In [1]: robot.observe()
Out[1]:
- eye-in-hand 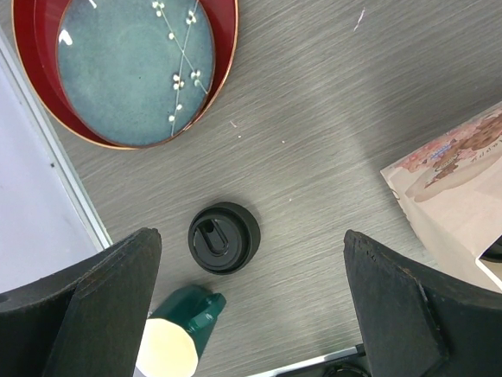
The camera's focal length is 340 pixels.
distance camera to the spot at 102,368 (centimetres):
9.2
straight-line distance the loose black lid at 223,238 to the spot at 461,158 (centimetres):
27.0
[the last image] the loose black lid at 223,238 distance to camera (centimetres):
41.4
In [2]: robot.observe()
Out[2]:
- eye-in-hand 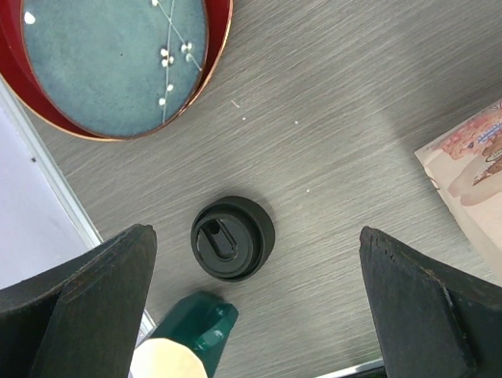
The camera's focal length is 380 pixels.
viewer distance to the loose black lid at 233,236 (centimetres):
39.2
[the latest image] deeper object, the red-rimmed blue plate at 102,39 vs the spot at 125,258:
red-rimmed blue plate at 102,39
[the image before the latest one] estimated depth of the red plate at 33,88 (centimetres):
45.0
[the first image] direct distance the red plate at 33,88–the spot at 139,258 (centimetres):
44.0
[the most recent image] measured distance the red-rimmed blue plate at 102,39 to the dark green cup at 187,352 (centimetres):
32.9
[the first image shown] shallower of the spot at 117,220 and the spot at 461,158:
spot at 461,158
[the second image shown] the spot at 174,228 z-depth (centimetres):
46.0
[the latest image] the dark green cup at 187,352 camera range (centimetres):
36.0
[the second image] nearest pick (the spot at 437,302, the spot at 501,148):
spot at 437,302
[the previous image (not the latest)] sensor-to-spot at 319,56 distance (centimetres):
39.1
